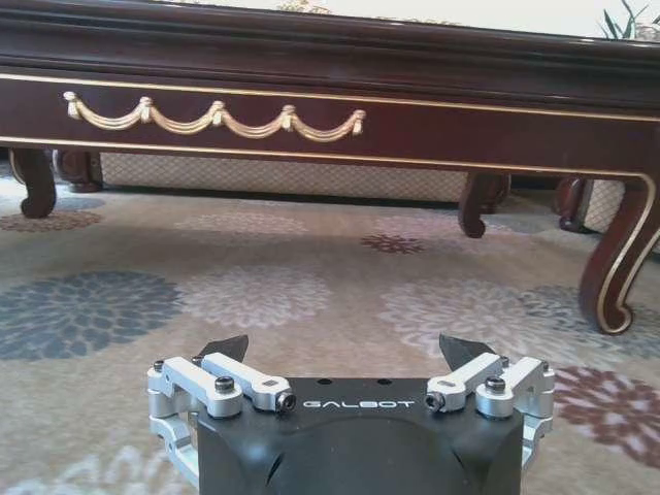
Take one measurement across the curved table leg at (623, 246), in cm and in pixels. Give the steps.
Physical size: about 28.3 cm
Edges: (598, 326), (645, 181)
Size in the image = sqrt((645 - 598)^2 + (326 - 181)^2) = 152 px
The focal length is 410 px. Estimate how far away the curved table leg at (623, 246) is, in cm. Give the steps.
Depth = focal length * physical size / size in the image = 410 * 28.3 / 152 = 76.3 cm
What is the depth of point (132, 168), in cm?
176.4
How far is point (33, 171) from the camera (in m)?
1.298
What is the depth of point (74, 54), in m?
0.585
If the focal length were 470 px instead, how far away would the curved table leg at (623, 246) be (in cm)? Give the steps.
Depth = focal length * physical size / size in the image = 470 * 28.3 / 152 = 87.5 cm
